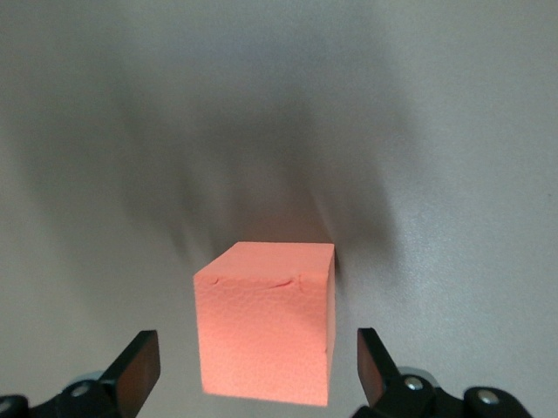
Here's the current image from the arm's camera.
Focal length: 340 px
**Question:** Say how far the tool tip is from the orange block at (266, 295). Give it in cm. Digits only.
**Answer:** 3.4

